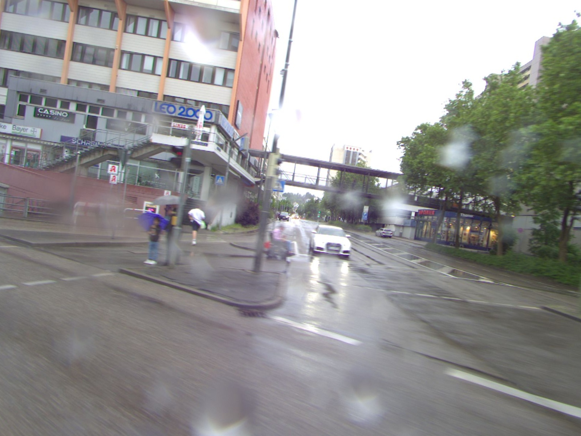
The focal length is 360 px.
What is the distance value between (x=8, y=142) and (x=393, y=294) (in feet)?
123

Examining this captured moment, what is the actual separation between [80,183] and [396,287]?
23.0 metres

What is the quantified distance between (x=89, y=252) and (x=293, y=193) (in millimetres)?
9859

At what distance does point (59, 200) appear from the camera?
22.4 m

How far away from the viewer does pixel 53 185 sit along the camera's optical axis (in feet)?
73.4

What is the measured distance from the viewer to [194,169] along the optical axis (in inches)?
1289

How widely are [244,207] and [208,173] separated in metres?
4.29

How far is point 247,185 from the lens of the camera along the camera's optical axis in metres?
47.7

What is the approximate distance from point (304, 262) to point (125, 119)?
26.3m

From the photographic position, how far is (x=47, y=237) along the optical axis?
12.5 m

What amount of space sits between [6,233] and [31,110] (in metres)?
24.5

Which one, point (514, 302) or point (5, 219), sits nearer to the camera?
point (514, 302)

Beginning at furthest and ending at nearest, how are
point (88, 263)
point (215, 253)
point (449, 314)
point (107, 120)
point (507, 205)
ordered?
point (507, 205) → point (107, 120) → point (215, 253) → point (88, 263) → point (449, 314)

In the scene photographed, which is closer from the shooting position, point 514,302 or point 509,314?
point 509,314

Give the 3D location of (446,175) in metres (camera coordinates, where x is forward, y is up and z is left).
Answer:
(31.61, 3.66, -14.12)

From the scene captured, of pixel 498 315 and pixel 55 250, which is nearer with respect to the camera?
pixel 498 315

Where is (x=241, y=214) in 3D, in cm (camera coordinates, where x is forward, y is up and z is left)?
(3274, 32, 439)

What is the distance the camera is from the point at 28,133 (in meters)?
32.9

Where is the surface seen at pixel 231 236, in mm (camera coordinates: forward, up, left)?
(23898, -1197, 3847)

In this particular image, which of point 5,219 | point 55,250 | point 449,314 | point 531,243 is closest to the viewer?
point 449,314

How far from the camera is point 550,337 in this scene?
20.9 ft

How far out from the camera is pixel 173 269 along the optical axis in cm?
861

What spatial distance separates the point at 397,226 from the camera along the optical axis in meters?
72.5
